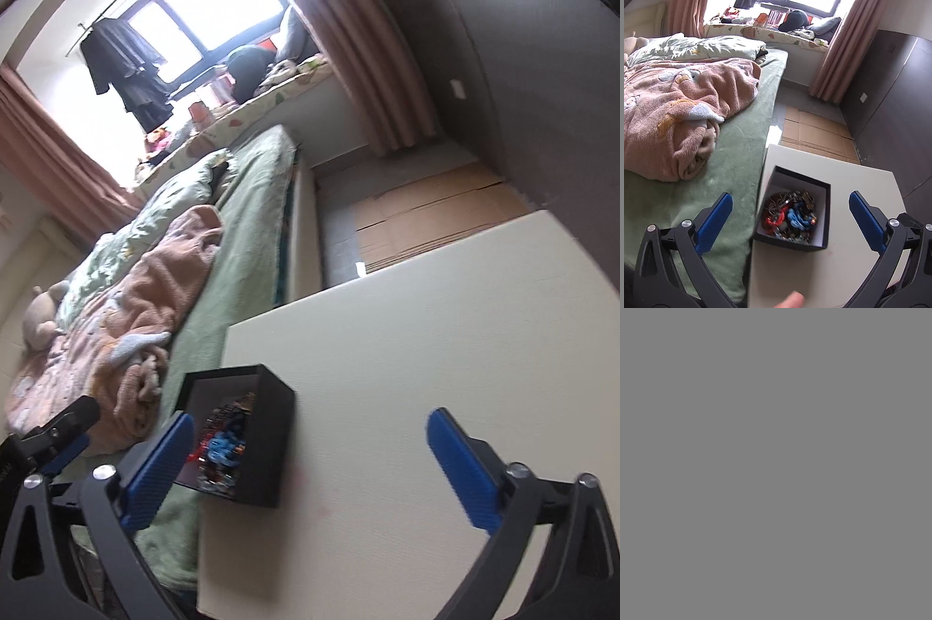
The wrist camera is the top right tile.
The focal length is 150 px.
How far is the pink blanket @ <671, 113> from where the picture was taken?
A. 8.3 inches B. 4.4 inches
A. 8.3 inches
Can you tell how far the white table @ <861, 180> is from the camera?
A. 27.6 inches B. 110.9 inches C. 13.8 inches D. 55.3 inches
C. 13.8 inches
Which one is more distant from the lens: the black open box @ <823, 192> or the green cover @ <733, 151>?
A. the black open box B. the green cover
B. the green cover
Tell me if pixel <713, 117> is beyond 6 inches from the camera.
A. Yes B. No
A. Yes
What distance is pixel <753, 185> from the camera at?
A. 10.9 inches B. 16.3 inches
A. 10.9 inches
